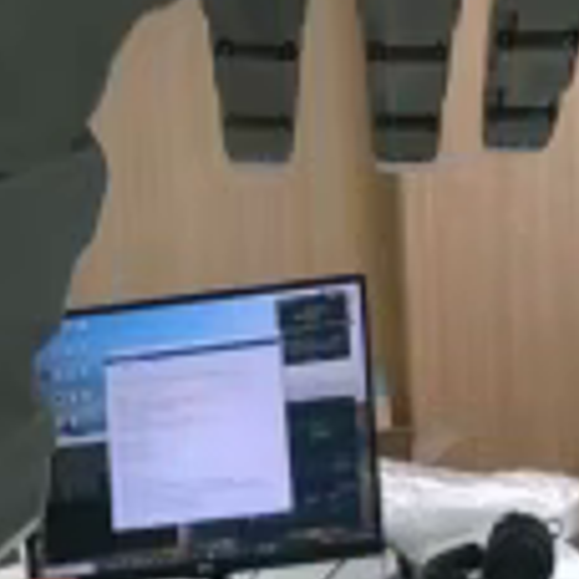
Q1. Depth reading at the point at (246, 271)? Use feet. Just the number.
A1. 9.1

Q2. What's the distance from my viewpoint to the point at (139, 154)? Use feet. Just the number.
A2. 9.1

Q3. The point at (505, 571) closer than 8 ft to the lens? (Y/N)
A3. Y

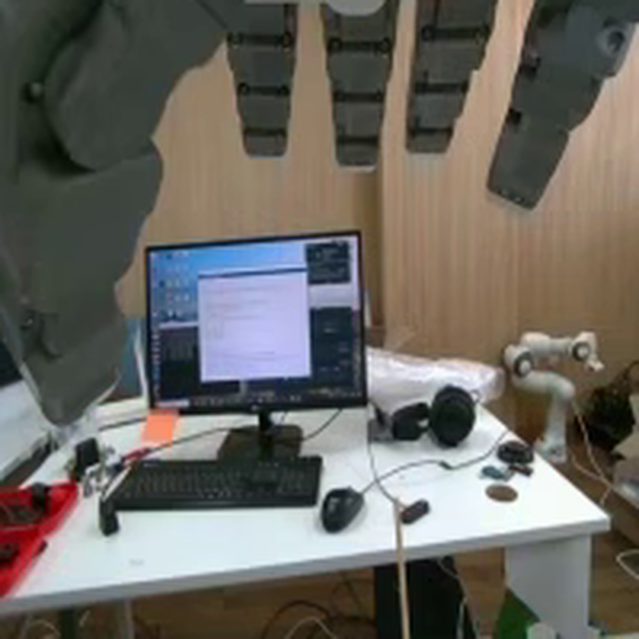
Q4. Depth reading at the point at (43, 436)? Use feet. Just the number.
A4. 4.1

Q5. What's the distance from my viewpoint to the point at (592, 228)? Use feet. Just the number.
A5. 9.1

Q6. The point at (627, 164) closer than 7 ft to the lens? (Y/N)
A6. N

